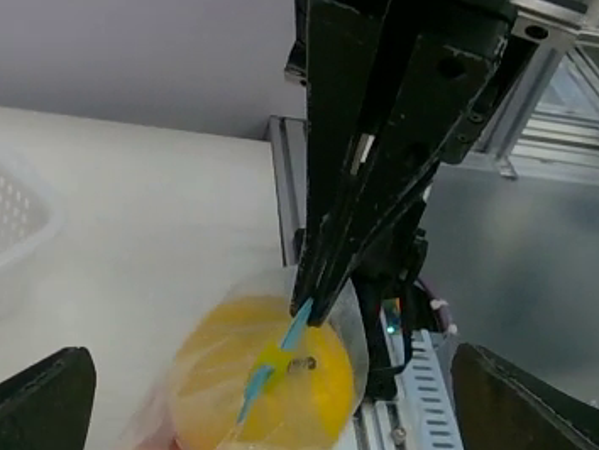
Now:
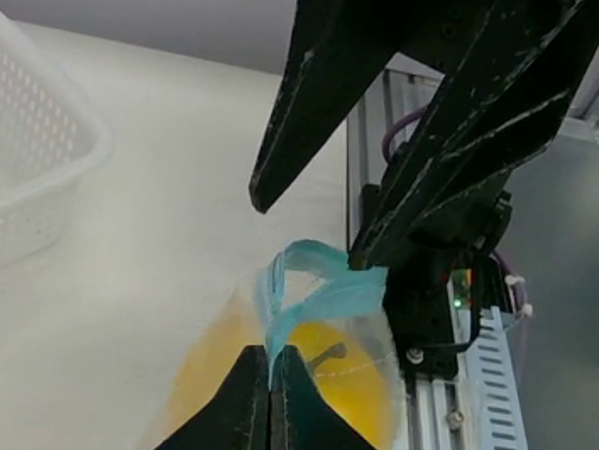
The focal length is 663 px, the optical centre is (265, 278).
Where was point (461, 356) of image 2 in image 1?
[398, 377]
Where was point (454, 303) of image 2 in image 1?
[387, 330]
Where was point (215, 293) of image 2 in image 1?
[170, 343]
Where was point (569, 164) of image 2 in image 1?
[477, 195]
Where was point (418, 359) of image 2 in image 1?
[361, 384]
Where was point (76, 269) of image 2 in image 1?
[38, 333]
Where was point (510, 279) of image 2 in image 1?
[435, 304]
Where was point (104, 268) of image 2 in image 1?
[63, 329]
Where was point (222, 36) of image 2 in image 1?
[151, 101]
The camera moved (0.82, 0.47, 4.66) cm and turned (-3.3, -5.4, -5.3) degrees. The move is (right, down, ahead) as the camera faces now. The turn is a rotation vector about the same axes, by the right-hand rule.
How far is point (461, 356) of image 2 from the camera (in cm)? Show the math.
Same point in image 1: (398, 377)
Lens distortion: small
Without the rotation = (398, 377) rotated by (3.3, 5.4, 5.3) degrees = (455, 355)
Shift in x = 455 − 461 = -6 px, too small to triangulate
Depth ≈ 51.1 cm
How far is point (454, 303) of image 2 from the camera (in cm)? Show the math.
Same point in image 1: (387, 330)
Lens distortion: small
Without the rotation = (387, 330) rotated by (3.3, 5.4, 5.3) degrees = (449, 307)
Shift in x = 449 − 454 = -5 px, too small to triangulate
Depth ≈ 52.8 cm
